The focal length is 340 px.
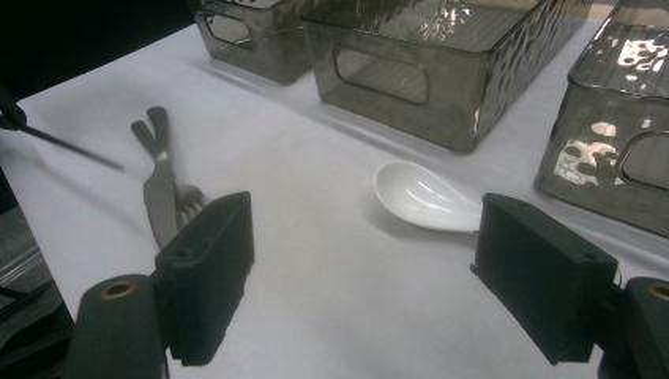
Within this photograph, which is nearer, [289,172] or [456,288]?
[456,288]

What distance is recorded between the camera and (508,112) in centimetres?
27.1

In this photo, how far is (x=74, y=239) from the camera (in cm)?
24.8

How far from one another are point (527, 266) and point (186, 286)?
7.4 centimetres

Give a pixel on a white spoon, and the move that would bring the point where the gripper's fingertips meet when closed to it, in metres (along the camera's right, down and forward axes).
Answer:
(422,196), offset (0.047, -0.002, 0.105)

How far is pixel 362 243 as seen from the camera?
0.208 meters

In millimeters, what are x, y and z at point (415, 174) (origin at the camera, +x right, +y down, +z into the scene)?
(53, -10, 222)

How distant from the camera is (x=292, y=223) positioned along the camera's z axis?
227mm

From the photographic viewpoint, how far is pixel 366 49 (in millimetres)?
241

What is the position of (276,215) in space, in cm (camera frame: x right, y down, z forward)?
(-3.9, 1.8, 23.4)

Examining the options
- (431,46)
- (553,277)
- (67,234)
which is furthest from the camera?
(67,234)

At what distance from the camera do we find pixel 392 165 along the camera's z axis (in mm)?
221

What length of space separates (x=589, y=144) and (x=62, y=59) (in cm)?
88.3

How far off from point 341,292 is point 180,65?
1.216 ft

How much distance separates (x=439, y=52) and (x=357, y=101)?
3.66 inches

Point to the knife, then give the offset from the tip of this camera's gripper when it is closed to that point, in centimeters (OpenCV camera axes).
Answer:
[160,196], offset (-13.2, -0.2, 13.1)

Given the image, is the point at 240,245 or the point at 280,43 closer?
the point at 240,245

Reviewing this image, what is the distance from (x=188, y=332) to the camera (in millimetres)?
66

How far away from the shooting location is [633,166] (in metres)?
0.212
